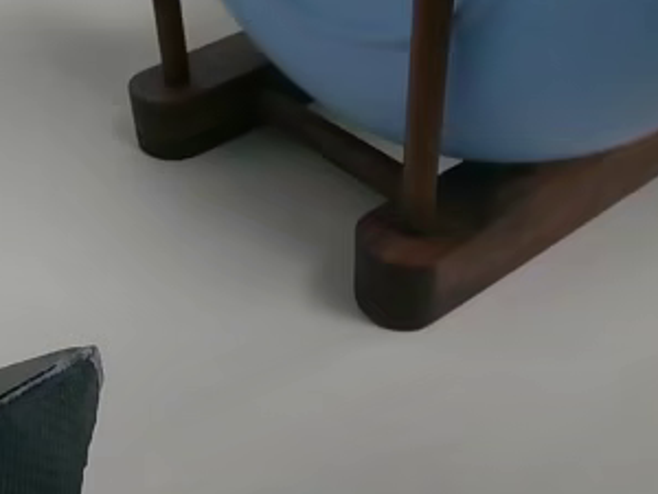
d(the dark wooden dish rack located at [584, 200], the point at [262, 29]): 9.0 cm
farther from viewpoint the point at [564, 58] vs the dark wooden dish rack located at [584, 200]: The dark wooden dish rack located at [584, 200]
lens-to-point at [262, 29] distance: 21.6 cm
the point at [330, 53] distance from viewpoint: 19.9 cm
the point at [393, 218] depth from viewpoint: 19.3 cm
